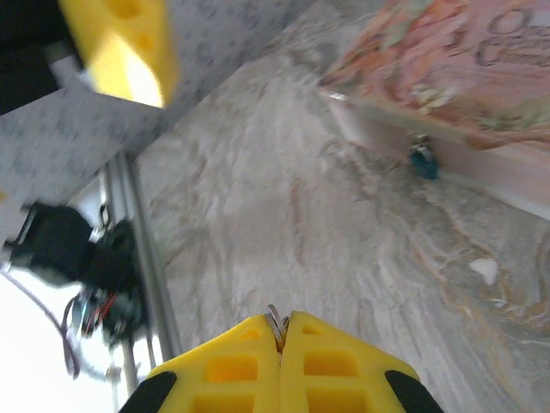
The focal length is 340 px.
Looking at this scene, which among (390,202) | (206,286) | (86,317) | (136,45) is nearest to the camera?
(136,45)

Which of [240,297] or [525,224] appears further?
[240,297]

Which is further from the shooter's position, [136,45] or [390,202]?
[390,202]

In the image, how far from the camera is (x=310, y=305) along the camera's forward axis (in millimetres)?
325

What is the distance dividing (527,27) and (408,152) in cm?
12.6

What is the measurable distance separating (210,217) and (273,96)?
0.214 m

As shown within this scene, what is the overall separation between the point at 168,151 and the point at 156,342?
33.2 cm

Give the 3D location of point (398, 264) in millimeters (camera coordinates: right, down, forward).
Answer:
(110, 52, 302)

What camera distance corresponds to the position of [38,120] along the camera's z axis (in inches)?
23.57

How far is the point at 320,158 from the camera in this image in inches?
16.20

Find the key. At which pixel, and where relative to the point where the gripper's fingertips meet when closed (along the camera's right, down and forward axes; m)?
[275,322], offset (-0.001, -0.006, -0.007)

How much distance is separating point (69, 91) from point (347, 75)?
1.694ft

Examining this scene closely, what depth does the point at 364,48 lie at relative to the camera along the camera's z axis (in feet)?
1.102

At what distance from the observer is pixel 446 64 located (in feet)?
0.913

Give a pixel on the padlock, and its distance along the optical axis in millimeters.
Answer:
[421, 160], 296 millimeters

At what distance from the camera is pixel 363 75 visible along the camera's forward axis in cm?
31.9

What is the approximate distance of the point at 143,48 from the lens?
0.109 meters

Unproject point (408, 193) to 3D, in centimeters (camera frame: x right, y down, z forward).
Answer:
(13.1, -1.4, 33.1)

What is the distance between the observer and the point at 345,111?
336 mm
